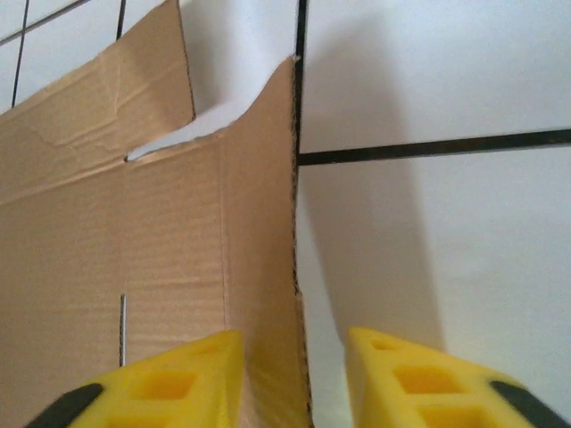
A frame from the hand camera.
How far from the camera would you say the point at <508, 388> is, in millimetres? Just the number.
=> 61
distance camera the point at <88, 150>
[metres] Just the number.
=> 0.169
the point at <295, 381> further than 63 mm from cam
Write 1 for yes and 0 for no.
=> 1
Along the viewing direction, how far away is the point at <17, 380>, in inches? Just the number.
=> 6.9
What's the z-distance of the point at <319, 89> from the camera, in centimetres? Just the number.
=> 11.0
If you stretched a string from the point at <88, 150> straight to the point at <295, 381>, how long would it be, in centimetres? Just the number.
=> 14.4
